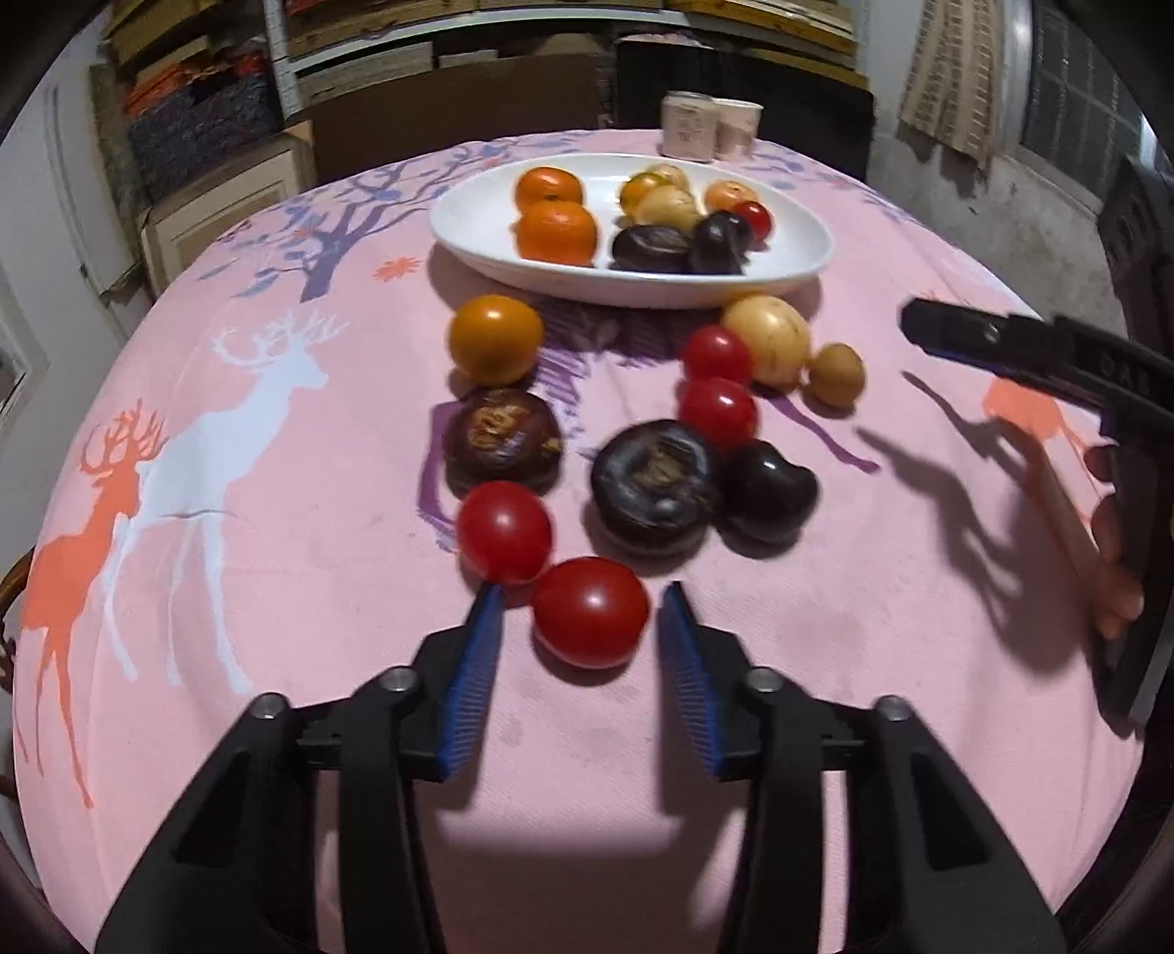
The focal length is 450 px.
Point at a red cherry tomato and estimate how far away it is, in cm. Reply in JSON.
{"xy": [591, 613], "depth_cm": 10.2}
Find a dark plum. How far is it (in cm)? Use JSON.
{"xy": [771, 489], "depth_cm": 12.6}
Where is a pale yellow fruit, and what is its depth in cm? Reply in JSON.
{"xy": [767, 338], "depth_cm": 16.7}
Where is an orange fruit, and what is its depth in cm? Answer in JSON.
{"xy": [496, 340], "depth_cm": 16.3}
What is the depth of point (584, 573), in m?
0.108
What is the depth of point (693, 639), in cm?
9.2
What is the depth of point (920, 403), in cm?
17.9
